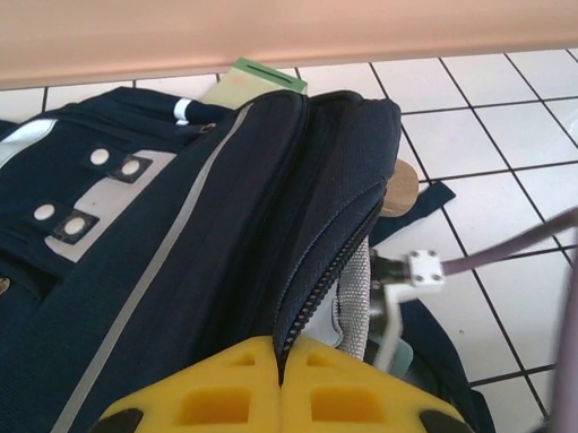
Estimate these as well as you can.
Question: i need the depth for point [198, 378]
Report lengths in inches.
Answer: 2.9

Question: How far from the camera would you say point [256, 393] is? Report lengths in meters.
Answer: 0.070

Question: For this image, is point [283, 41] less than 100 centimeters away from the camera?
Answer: yes

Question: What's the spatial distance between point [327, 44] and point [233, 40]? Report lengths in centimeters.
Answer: 12.6

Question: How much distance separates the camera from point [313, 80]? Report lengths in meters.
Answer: 0.550

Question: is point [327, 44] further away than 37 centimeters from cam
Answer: yes

